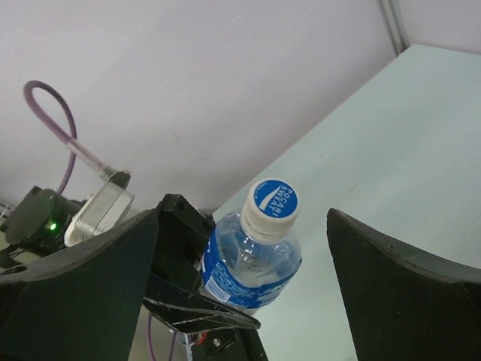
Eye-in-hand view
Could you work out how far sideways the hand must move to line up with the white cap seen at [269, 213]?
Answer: right 16 mm
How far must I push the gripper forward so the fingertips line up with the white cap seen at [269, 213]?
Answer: 11 mm
